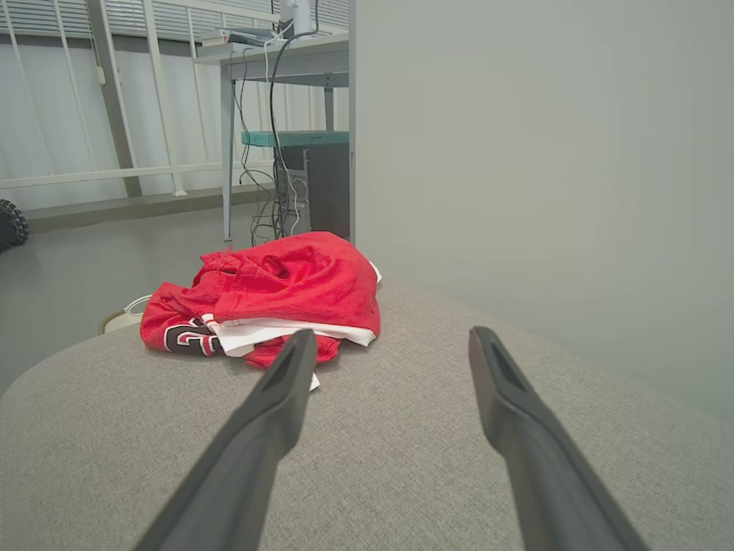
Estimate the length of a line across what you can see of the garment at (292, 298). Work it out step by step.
Actual span ≈ 23.9 cm
Opposite edges: (144, 314), (375, 290)
Span in the image = sqrt((375 - 144)^2 + (314 - 290)^2) = 232 px
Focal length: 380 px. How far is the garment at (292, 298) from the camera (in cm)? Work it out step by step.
Distance from the camera = focal length * actual span / span in the image = 380 * 23.9 / 232 = 39.1 cm
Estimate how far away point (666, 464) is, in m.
0.264
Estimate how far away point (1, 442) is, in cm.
29.2
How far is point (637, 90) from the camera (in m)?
0.517
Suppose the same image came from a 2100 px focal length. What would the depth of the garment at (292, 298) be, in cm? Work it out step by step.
Distance from the camera = focal length * actual span / span in the image = 2100 * 23.9 / 232 = 216.3 cm
